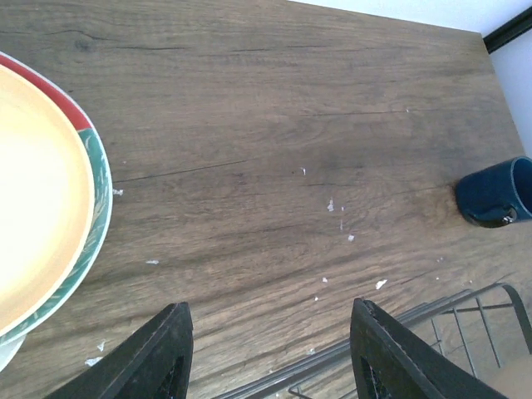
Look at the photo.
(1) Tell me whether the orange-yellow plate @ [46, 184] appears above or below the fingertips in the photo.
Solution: Above.
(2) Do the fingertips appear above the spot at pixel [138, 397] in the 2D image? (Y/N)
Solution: Y.
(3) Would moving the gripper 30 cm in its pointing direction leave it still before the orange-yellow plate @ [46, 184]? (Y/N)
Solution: N
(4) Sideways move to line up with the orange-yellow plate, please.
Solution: 16.2 cm to the left.
